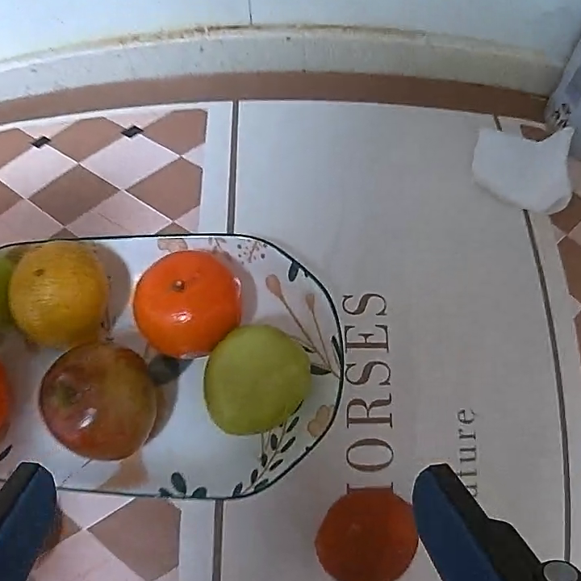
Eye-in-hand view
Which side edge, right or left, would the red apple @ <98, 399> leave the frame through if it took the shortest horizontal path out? Left
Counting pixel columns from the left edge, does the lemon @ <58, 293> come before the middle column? Yes
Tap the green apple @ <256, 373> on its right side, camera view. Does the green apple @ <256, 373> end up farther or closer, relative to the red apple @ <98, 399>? Closer
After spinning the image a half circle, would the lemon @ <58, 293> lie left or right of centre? Right
